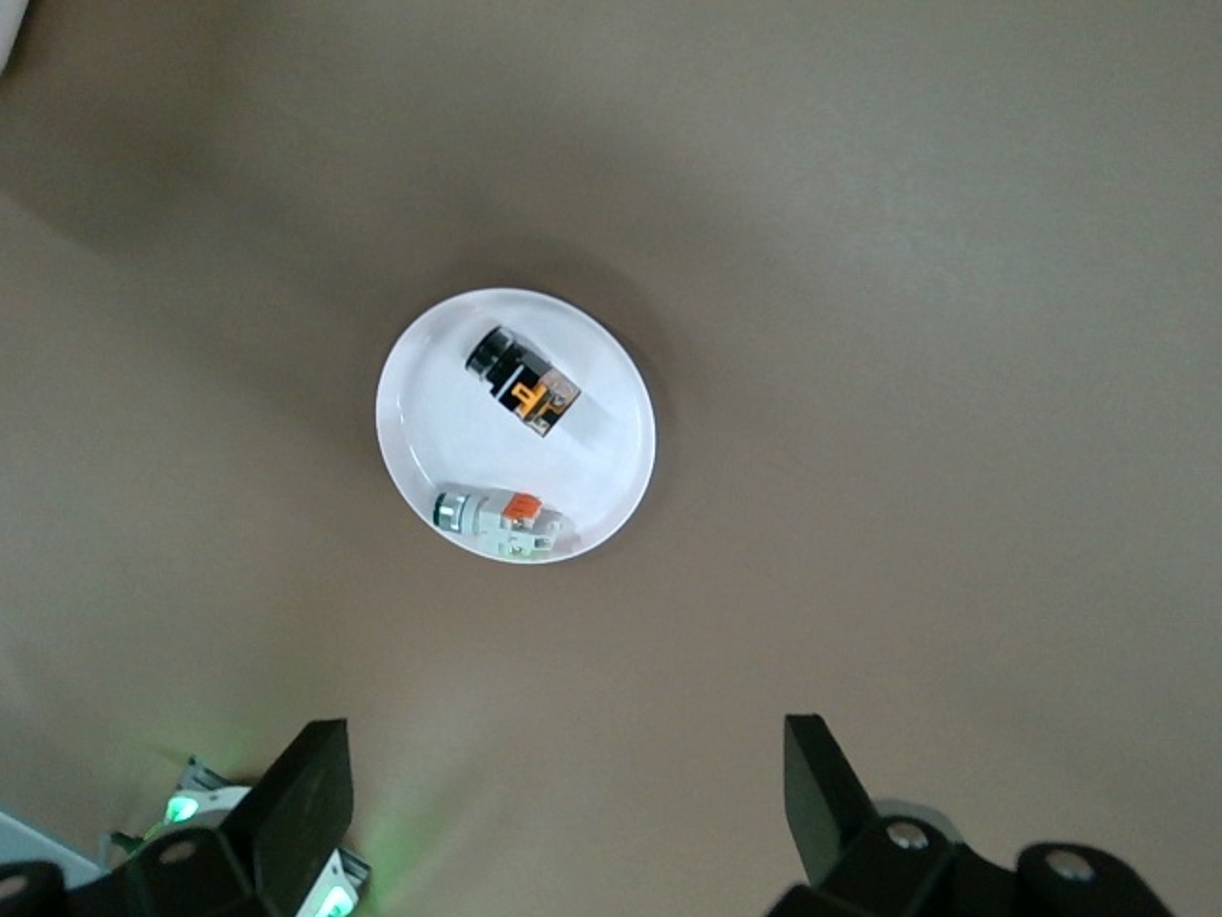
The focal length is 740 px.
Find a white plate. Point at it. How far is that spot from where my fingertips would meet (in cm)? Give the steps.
Where the fingertips would meet: at (566, 730), depth ≈ 16.4 cm
White plate: at (447, 438), depth ≈ 49.7 cm
Forward = object depth − fingertip depth = 49.7 − 16.4 = 33.3 cm
Right of the fingertips ≈ -10.2 cm
Down from the fingertips ≈ -7.5 cm
Straight-line distance = √(forward² + right² + down²) = √(33.3² + (-10.2)² + (-7.5)²) = 35.6 cm
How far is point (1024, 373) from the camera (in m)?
0.424
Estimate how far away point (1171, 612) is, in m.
0.459
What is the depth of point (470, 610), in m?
0.545
